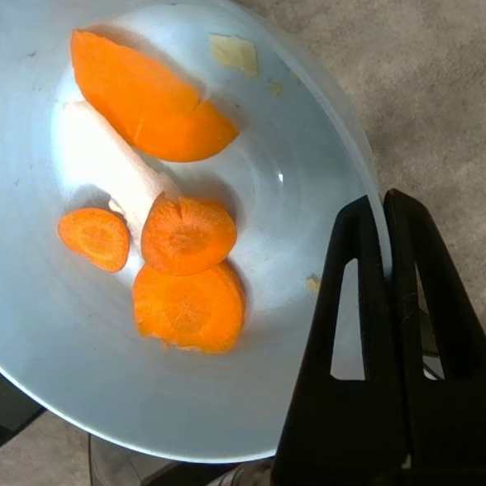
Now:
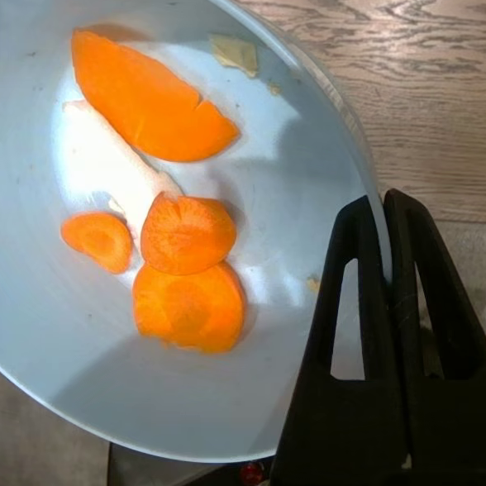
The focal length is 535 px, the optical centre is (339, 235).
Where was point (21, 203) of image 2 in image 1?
moved
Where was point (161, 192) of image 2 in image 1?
moved
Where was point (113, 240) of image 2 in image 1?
moved
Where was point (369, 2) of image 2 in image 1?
out of view
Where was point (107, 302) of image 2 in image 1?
moved
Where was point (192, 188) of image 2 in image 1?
moved
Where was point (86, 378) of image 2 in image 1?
moved
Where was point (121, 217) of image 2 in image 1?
moved
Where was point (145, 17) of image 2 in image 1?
moved
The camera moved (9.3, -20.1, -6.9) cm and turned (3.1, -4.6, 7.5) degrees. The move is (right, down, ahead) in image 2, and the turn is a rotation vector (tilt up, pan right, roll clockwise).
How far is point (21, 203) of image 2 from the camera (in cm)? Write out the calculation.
Match in image 1: it moved, so can't triangulate
Depth by eye ≈ 14.7 cm
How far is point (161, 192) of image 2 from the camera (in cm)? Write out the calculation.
Match in image 1: it moved, so can't triangulate
Depth by eye ≈ 15.1 cm
